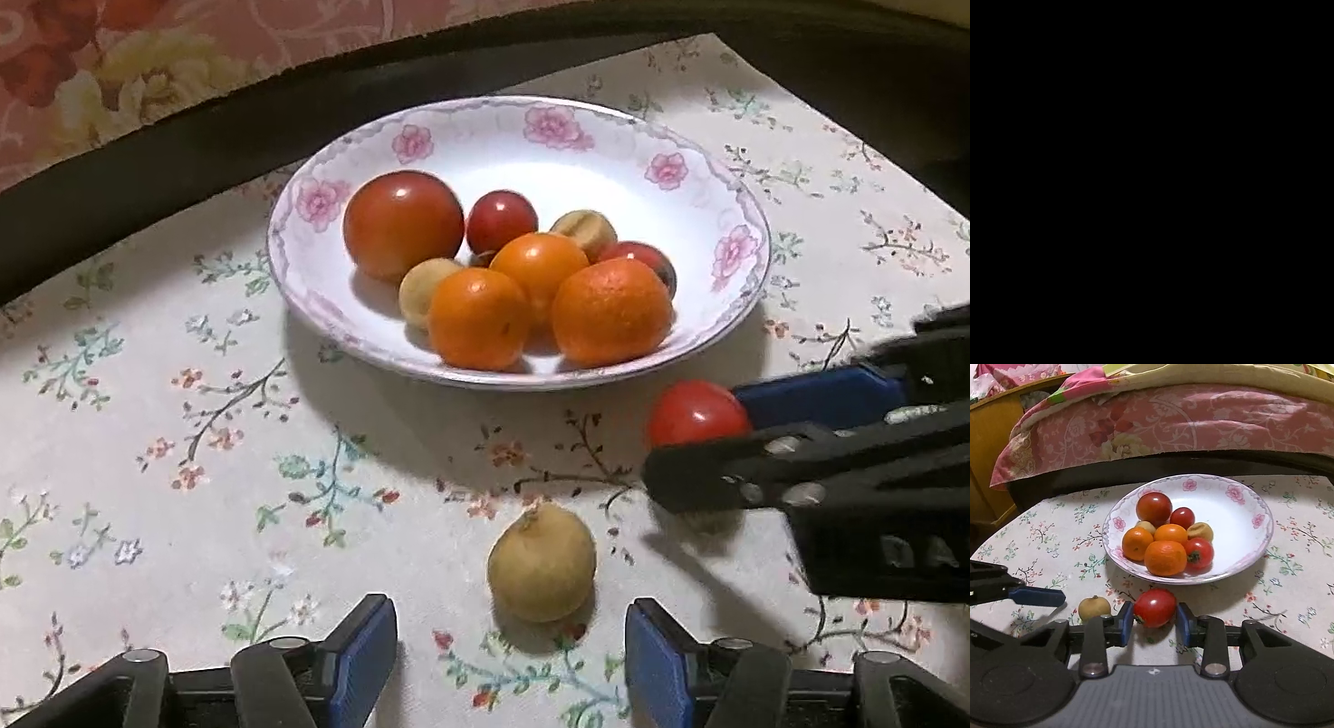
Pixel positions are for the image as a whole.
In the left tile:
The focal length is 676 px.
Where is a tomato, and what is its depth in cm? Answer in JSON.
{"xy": [699, 412], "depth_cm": 17.6}
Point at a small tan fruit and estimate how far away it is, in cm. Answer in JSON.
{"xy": [542, 562], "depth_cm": 16.2}
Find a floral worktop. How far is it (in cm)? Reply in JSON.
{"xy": [63, 477], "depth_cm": 19.6}
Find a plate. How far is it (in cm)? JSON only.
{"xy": [734, 267], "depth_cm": 22.6}
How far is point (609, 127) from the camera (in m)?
0.281
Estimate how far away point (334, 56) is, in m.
0.261
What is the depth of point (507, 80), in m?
0.313
